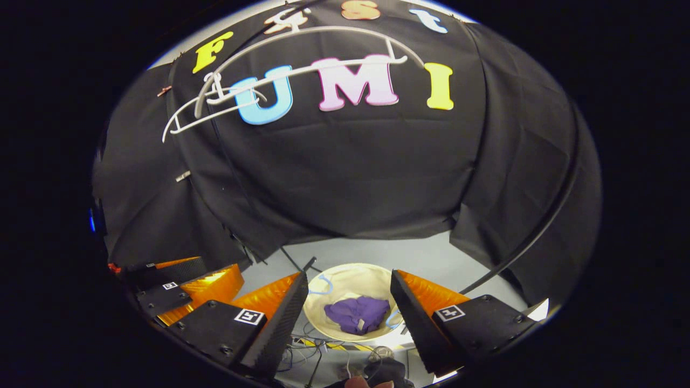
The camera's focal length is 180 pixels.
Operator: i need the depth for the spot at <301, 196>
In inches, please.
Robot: Roughly 37.0in from the viewpoint.
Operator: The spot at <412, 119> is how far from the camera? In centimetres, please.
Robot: Around 65.0cm.
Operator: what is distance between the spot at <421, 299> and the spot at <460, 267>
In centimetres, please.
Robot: Estimated: 117.3cm.
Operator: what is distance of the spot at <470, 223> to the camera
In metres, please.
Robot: Roughly 0.955m from the viewpoint.
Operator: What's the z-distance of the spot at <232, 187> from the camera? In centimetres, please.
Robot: Around 86.1cm.
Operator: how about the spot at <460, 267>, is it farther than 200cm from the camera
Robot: No.
